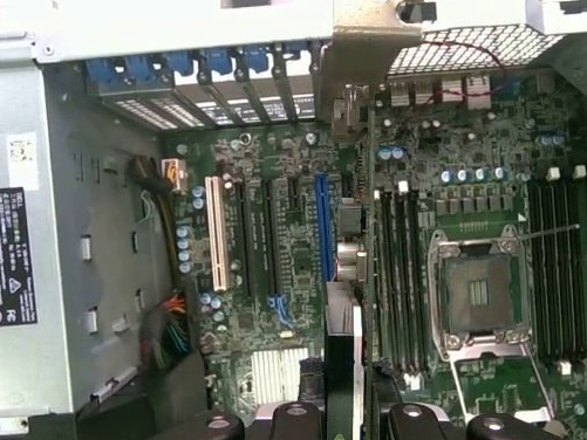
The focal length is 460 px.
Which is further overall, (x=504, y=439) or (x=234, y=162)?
(x=234, y=162)

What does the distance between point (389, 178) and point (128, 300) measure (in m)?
0.20

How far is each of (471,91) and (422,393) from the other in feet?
0.76

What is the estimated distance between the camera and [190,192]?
36.2 cm

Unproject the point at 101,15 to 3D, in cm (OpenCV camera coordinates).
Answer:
(-15.4, -16.5, 38.4)

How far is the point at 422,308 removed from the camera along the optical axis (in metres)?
0.35

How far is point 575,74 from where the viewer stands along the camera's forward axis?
0.28 meters

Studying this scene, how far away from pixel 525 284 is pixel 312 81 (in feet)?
0.75

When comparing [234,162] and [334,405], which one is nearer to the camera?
[334,405]

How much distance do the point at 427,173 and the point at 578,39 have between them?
0.14 meters

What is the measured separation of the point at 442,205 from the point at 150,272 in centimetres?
22.0

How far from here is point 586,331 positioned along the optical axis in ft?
1.12

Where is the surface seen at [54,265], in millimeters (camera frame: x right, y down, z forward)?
(-112, 21, 222)

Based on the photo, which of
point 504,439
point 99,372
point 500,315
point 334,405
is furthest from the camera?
point 500,315

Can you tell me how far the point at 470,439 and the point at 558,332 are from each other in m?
0.30

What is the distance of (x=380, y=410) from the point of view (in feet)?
0.37

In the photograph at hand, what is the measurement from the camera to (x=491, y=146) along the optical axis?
0.35 metres

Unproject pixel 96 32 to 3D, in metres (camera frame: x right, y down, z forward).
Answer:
(-0.089, -0.085, 0.216)

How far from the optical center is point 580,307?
1.117 ft

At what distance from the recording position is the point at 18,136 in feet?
0.73

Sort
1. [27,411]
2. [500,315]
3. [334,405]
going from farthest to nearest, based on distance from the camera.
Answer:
[500,315] → [27,411] → [334,405]

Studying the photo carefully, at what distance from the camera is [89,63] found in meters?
0.24

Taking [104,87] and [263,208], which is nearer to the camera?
[104,87]
